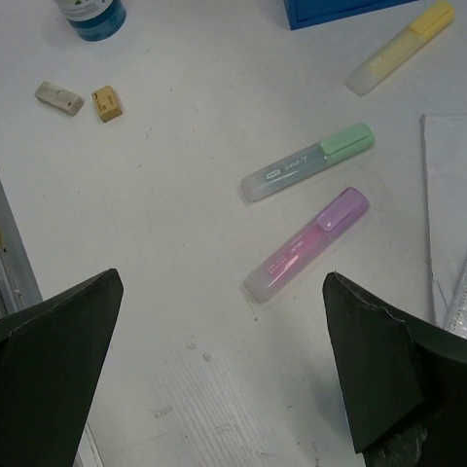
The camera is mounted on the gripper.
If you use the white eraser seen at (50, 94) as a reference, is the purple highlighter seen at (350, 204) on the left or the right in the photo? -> right
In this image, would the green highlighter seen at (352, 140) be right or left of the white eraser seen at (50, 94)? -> right
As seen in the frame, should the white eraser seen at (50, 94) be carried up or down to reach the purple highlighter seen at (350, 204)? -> down
